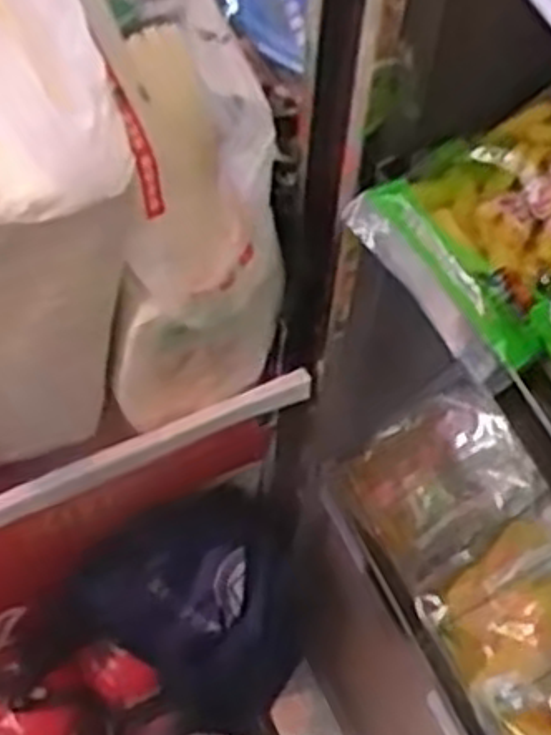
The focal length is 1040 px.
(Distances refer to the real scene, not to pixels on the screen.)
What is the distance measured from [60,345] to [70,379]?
4.6cm

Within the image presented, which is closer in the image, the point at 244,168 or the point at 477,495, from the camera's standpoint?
the point at 244,168

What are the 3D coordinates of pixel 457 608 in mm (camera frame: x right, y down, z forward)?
(176, 233, 1003)

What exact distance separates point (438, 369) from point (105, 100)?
54.2 centimetres

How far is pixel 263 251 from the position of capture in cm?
74.6

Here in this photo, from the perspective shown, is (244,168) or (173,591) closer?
(244,168)

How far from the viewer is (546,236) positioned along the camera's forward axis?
0.615m

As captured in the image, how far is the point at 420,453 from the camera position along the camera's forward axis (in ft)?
3.443

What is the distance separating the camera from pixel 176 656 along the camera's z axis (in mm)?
1092

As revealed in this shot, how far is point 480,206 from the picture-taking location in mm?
626

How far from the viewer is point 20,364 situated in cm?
78.7

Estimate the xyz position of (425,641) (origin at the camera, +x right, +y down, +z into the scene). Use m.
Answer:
(0.148, 0.271, 1.020)

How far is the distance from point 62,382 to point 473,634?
0.473 m

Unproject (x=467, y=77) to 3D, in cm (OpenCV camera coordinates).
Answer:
(11.1, -16.8, 62.3)

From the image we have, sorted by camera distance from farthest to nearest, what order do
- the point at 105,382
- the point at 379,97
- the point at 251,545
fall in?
the point at 251,545 > the point at 105,382 > the point at 379,97

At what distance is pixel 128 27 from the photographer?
90.3cm

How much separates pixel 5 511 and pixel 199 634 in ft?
1.107

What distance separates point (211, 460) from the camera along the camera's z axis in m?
1.082

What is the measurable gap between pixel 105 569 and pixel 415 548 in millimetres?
332

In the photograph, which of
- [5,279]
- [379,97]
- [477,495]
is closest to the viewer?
[379,97]

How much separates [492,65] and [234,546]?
2.162 ft

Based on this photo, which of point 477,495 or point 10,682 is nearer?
point 477,495

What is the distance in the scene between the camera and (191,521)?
1.106 m
